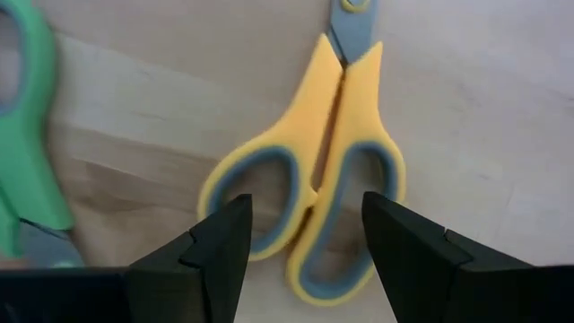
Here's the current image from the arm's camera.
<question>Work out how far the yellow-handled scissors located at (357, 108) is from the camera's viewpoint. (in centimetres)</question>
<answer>Around 11.1 cm.</answer>
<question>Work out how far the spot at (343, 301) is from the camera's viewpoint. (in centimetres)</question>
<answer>Around 11.8 cm.</answer>
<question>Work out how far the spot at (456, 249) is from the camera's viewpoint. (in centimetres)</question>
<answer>Around 6.3 cm.</answer>
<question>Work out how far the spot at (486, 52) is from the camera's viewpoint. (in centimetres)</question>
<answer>Around 11.7 cm.</answer>
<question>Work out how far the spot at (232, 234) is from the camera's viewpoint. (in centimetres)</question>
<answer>Around 8.0 cm.</answer>
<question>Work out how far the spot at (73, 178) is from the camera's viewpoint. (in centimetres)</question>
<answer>Around 11.5 cm.</answer>
